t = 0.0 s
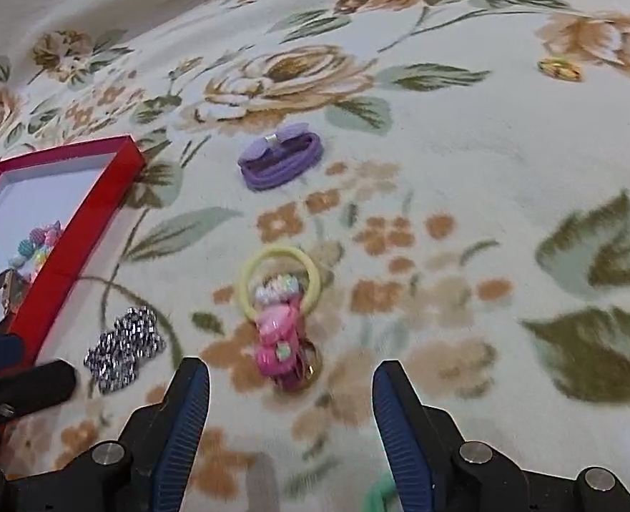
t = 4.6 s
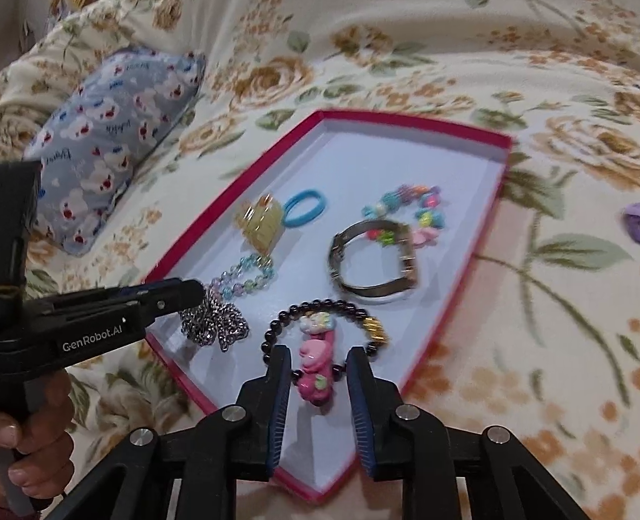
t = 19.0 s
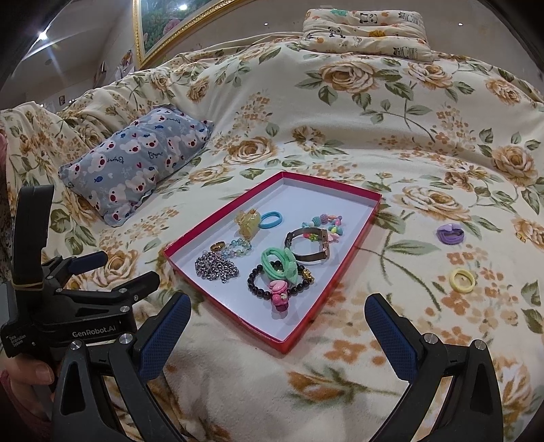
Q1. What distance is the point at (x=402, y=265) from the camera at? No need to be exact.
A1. 22 centimetres

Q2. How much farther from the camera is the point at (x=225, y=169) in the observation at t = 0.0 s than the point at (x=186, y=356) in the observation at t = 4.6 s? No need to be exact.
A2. 7 centimetres

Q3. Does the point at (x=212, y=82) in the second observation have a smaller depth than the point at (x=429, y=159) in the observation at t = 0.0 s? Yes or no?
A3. No

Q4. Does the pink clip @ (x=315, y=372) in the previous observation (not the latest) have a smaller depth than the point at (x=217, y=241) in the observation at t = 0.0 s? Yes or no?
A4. Yes

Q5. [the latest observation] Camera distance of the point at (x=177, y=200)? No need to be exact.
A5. 51 centimetres

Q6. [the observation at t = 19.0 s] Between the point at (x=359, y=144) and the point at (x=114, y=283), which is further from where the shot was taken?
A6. The point at (x=359, y=144)

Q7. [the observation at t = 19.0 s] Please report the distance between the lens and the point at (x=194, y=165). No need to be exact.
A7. 70 centimetres

